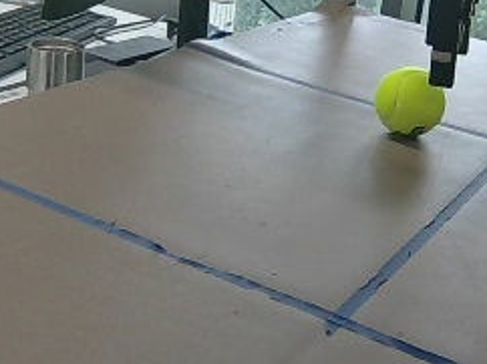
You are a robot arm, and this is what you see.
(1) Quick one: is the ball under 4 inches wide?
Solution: yes
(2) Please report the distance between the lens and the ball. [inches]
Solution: 34.6 inches
